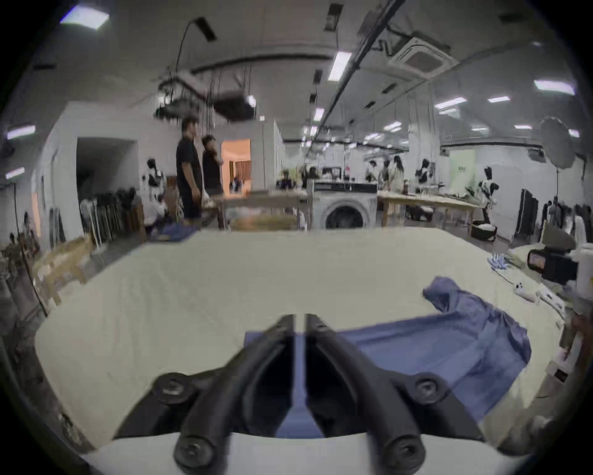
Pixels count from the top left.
the surface at (288,288) camera range (centimeters): 48
viewer distance to the surface at (233,260) (centimeters): 64
the surface at (233,260) / the surface at (345,243) distance (centimeters): 50
